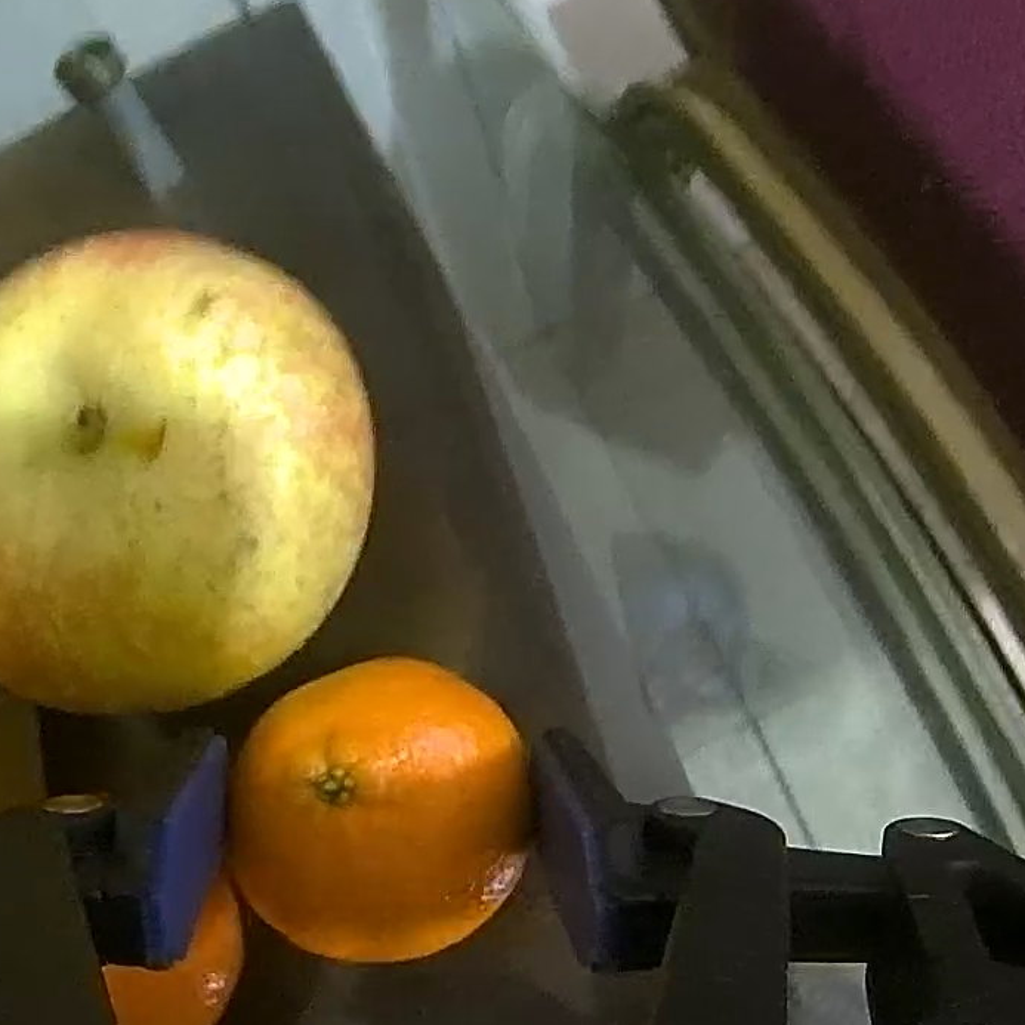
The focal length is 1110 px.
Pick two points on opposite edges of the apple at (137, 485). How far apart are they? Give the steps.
Actual span ≈ 7.3 cm
Endpoints: (131, 232), (144, 711)
Apparent span = √((144 − 131)² + (711 − 232)²) = 479 px
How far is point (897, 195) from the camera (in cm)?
23.4
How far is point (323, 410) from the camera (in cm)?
16.3
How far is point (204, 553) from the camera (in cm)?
15.2
